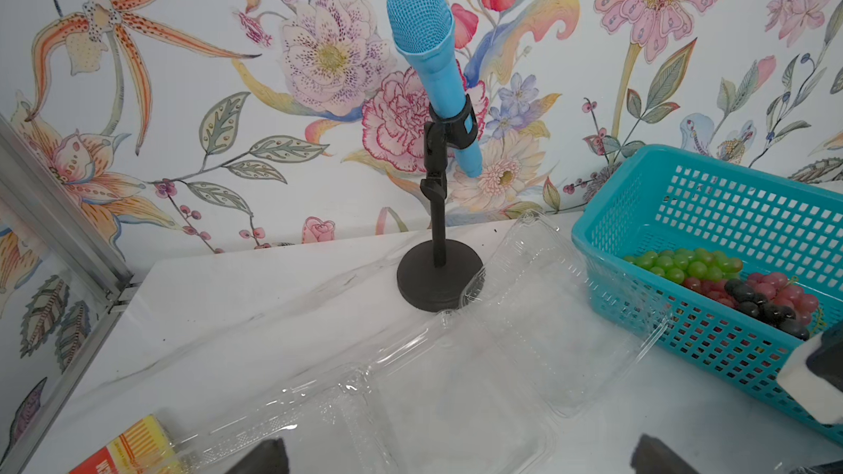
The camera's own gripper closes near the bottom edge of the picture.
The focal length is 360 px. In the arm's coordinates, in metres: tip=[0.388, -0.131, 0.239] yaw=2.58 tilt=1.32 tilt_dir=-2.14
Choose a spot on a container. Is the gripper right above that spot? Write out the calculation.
Container: at (414, 433)
Going straight down, the gripper lands: below the image
Error right in the image ≈ -0.043 m
Error up in the image ≈ 0.109 m
Image right, in the arm's axes = (cos(yaw), sin(yaw)) = (cos(2.58), sin(2.58)) = (-0.846, 0.533)
Image up, in the arm's axes = (-sin(yaw), cos(yaw)) = (-0.533, -0.846)
Move = error right · image right + error up · image up = -0.043 · (-0.846, 0.533) + 0.109 · (-0.533, -0.846) = (-0.022, -0.115) m
New position = tip + move = (0.388, -0.131) + (-0.022, -0.115) = (0.366, -0.246) m
Length of the move = √((-0.022)² + (-0.115)²) = 0.117 m
Lined up (within 0.02 m)? 0.117 ≥ 0.02, so no
